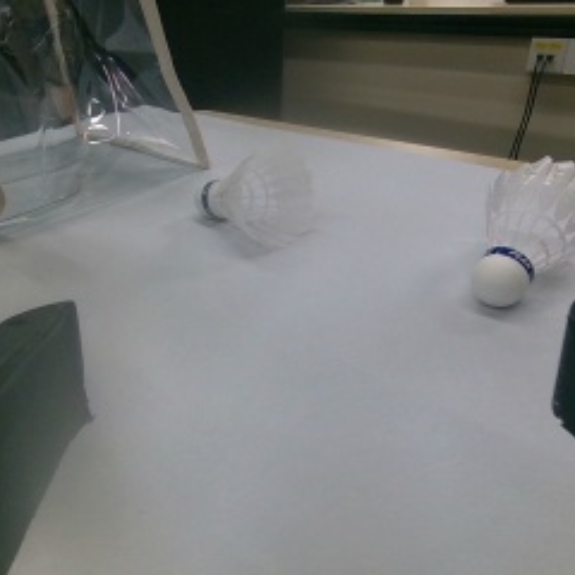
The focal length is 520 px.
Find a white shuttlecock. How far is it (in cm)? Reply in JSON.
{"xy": [549, 216], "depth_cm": 25.5}
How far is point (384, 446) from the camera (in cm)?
18.2
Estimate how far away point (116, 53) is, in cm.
41.1
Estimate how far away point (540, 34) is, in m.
1.281
